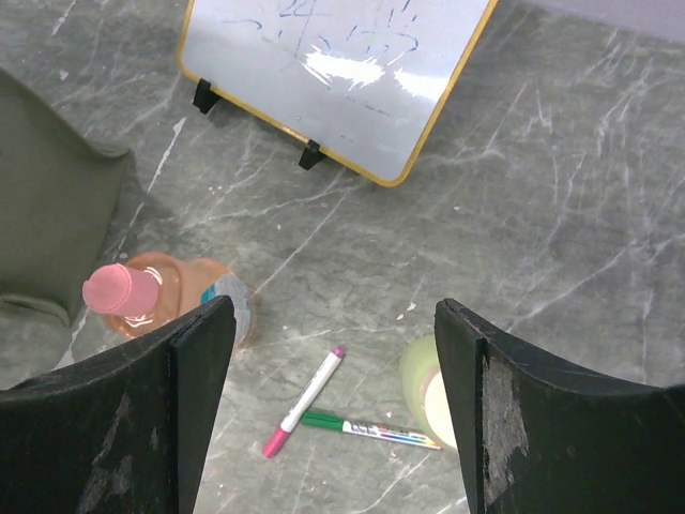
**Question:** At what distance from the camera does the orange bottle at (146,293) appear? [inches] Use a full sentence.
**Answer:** In camera coordinates, the orange bottle at (146,293) has a depth of 10.1 in.

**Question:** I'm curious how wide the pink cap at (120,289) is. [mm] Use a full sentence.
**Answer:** The pink cap at (120,289) is roughly 29 mm across.

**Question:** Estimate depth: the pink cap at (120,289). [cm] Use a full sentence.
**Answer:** Looking through the camera, the pink cap at (120,289) is about 24.3 cm away.

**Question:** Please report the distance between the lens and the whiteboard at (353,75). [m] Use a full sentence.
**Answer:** From the lens, the whiteboard at (353,75) is about 0.413 m away.

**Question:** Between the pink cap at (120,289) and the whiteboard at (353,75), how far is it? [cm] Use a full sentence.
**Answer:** The distance separating the whiteboard at (353,75) and the pink cap at (120,289) is roughly 29.4 cm.

